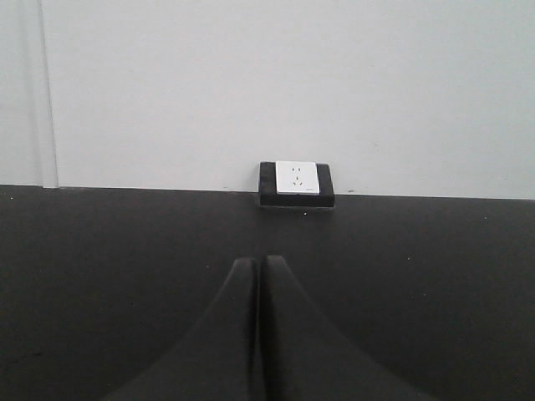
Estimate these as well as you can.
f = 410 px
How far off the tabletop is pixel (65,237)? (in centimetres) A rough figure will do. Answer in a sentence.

Relative to the tabletop, the height of pixel (65,237) is 0 cm.

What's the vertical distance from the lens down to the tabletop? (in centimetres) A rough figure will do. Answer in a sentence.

The camera is 27 cm above the tabletop.

